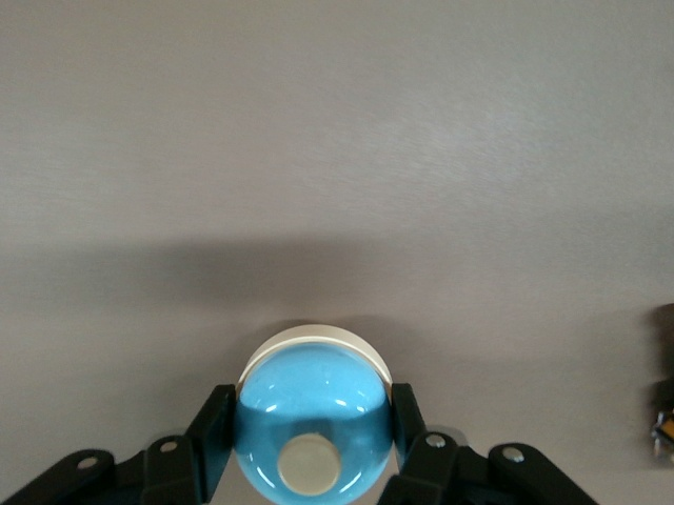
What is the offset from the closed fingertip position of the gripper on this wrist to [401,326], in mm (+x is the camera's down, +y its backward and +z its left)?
(-27, -20, -39)

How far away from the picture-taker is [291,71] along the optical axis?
17.3cm

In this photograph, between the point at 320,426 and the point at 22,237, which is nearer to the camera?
the point at 320,426

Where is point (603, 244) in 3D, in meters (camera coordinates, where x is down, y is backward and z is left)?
(-0.004, -0.179, -0.117)

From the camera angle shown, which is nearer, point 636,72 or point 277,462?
point 277,462

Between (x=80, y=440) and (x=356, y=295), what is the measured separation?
0.148 meters

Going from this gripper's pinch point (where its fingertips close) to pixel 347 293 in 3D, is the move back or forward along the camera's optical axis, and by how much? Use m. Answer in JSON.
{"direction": "forward", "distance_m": 0.019}

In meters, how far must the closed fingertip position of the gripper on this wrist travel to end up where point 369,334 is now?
0.039

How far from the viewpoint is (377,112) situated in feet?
0.570

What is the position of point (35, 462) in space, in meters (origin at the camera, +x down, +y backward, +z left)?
(0.099, -0.192, 0.145)

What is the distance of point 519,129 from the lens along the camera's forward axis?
175 mm

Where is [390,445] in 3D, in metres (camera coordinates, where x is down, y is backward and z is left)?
(0.065, -0.138, -0.017)

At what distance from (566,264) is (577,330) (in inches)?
1.22

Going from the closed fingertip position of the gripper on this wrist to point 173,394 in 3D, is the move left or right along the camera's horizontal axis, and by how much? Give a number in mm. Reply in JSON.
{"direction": "left", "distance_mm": 66}

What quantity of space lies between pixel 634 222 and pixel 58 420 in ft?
0.914

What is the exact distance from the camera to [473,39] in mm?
171

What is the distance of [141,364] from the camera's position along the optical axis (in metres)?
0.187

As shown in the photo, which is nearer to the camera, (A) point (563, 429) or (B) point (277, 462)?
(B) point (277, 462)

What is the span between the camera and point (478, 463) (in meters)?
0.110

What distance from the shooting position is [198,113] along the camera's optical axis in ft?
0.575

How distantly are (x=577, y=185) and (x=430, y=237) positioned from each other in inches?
2.68

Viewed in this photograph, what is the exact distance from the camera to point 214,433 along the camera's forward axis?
12.7cm

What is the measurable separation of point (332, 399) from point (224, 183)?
103 millimetres

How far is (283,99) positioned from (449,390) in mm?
149

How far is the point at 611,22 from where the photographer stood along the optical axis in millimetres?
170
